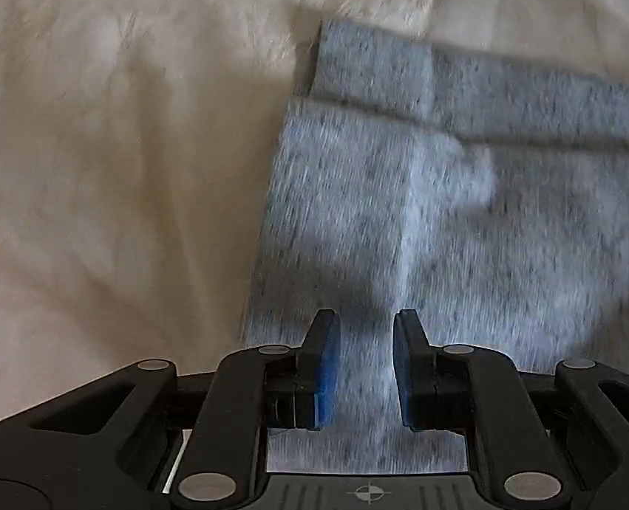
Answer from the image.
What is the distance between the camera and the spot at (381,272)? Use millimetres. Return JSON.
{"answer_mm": 194}

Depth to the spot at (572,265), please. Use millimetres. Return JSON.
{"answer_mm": 199}

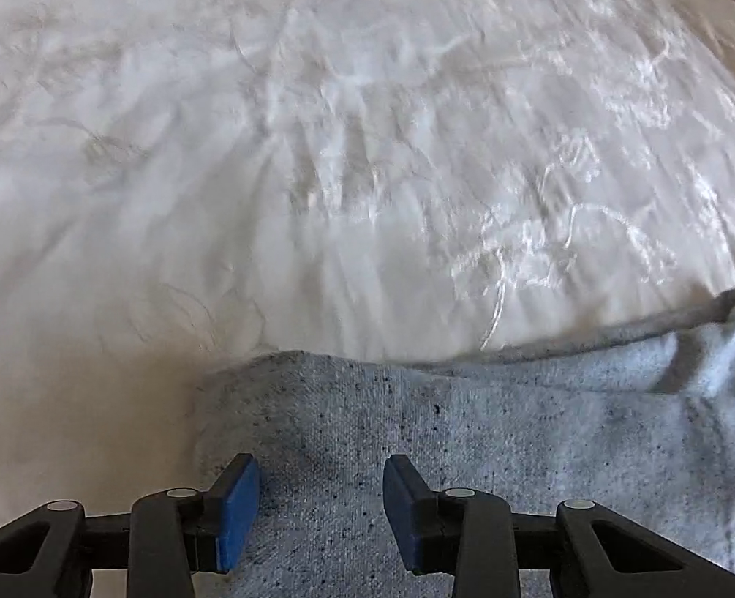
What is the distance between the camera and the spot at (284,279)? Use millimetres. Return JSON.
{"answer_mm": 242}

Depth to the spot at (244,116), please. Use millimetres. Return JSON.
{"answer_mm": 296}

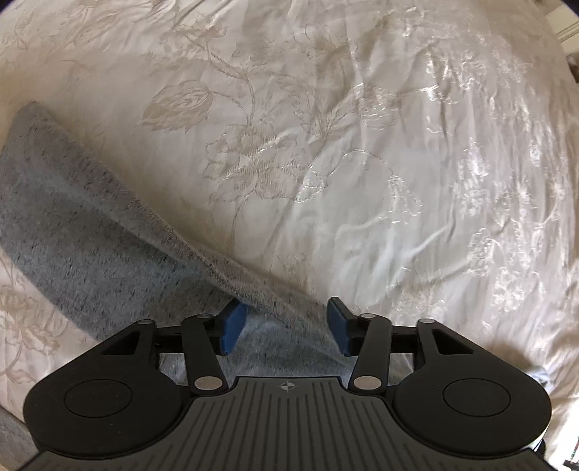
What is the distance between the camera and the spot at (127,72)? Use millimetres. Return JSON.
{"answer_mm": 177}

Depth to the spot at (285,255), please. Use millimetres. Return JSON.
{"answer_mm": 203}

